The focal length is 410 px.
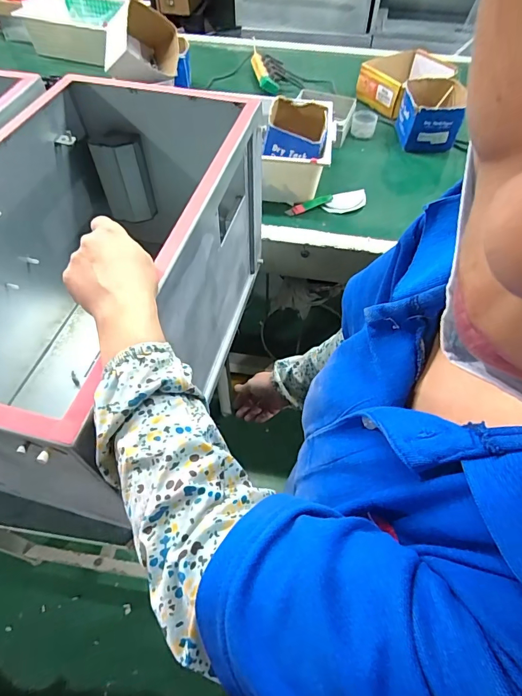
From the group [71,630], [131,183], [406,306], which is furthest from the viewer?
[71,630]

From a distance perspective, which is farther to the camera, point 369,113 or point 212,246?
point 369,113

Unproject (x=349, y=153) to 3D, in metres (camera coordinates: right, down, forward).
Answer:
(0.228, -0.502, 1.059)

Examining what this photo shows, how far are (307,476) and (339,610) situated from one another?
5.48 inches

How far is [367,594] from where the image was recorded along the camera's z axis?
0.527 feet

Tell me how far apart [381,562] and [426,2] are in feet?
6.85

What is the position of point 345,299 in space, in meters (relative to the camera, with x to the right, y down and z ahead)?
(0.097, -0.056, 0.474)

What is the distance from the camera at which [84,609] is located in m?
1.07

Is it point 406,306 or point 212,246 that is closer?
point 406,306

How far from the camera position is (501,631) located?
12.6 centimetres

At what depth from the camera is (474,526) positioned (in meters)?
0.17

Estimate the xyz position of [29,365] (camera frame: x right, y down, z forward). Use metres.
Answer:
(-0.383, 0.030, 0.679)

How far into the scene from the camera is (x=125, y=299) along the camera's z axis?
0.32m

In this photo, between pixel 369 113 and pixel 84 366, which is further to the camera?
pixel 369 113

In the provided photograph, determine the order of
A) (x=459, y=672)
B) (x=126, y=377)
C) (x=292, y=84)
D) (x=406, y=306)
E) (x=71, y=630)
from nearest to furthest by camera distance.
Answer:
1. (x=459, y=672)
2. (x=406, y=306)
3. (x=126, y=377)
4. (x=71, y=630)
5. (x=292, y=84)

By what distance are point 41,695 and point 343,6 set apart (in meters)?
2.24

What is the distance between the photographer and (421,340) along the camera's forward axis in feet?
0.81

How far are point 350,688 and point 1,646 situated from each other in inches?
49.43

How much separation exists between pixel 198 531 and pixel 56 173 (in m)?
0.63

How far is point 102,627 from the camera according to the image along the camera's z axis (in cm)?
104.6

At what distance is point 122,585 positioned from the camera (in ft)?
3.65

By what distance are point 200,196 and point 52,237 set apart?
325mm

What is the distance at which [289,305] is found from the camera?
4.087ft
